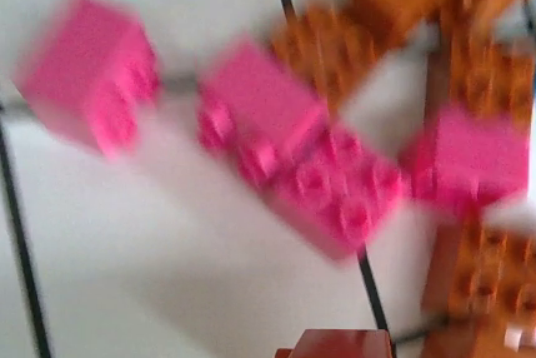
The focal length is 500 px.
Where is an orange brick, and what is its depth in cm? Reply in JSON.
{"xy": [321, 44], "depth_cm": 15.3}
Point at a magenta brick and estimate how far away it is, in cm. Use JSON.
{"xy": [337, 195], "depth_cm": 14.6}
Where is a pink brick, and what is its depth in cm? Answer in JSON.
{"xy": [90, 70], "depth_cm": 12.5}
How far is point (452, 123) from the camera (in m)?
0.147
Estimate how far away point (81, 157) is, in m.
0.151
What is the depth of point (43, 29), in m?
0.155
